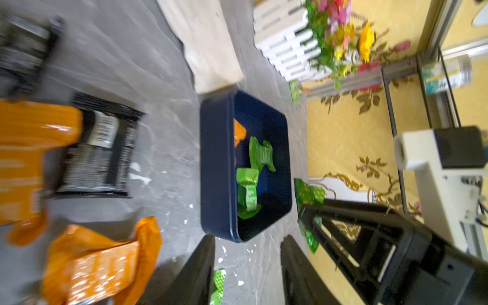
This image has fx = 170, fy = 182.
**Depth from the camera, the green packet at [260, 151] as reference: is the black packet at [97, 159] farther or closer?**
closer

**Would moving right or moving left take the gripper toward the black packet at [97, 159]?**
left

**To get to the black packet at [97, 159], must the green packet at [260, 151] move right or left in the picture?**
left

